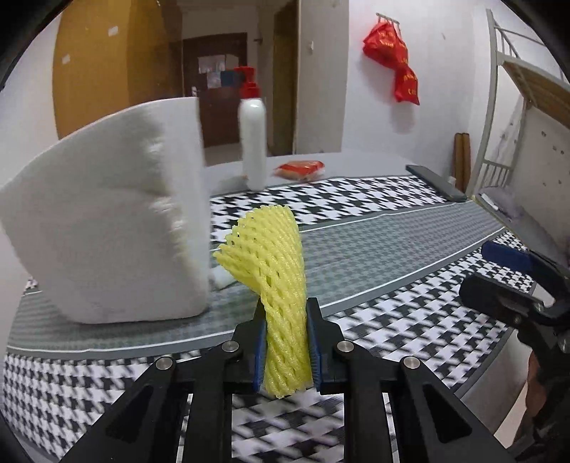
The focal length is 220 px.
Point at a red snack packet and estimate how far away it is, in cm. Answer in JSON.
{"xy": [294, 169], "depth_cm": 36.3}
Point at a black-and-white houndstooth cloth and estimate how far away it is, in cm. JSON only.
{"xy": [289, 426], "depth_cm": 10.5}
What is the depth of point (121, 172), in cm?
8.1
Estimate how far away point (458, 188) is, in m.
1.669
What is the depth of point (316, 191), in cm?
33.7
